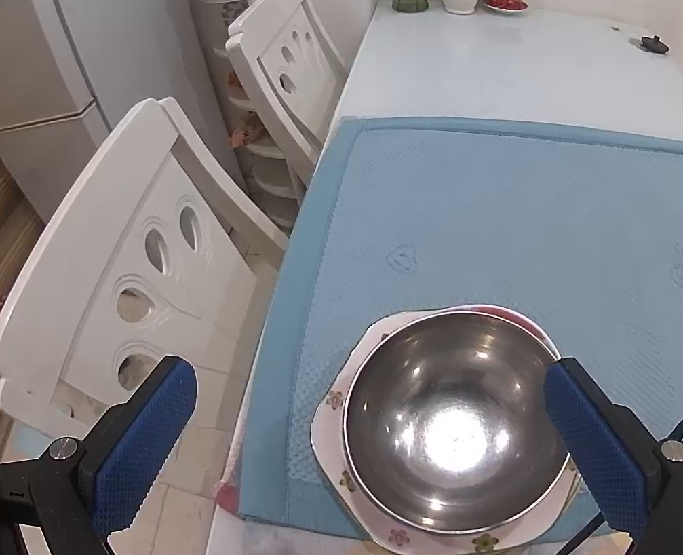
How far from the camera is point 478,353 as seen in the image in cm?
21.6

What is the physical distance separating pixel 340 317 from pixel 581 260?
0.251m

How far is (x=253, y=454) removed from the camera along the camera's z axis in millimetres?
306

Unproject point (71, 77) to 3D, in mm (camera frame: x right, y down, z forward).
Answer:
(-576, -400, 662)

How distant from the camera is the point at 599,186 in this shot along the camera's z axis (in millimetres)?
428

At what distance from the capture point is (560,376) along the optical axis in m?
0.098

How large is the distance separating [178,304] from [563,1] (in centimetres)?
111.5

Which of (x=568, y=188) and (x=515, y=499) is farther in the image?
(x=568, y=188)

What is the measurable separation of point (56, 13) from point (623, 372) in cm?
105.4

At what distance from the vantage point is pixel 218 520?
11.35 inches

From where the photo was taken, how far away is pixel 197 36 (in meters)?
1.050

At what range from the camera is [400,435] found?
8.29 inches

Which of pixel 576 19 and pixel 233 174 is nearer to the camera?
pixel 576 19

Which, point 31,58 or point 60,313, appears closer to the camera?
point 60,313

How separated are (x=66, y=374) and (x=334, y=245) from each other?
0.283m

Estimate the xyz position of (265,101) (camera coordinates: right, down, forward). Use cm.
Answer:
(-11.2, -25.0, 55.3)

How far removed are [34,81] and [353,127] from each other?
0.736 metres

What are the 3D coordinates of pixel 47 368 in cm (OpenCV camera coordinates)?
(-22.1, 7.3, 25.1)

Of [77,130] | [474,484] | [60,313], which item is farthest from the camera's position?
[77,130]

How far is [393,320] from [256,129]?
104.0 centimetres

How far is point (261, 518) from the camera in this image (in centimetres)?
27.4

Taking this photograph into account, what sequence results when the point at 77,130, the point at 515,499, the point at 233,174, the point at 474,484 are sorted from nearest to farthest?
the point at 515,499 < the point at 474,484 < the point at 77,130 < the point at 233,174

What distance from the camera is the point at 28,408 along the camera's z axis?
22.6 centimetres
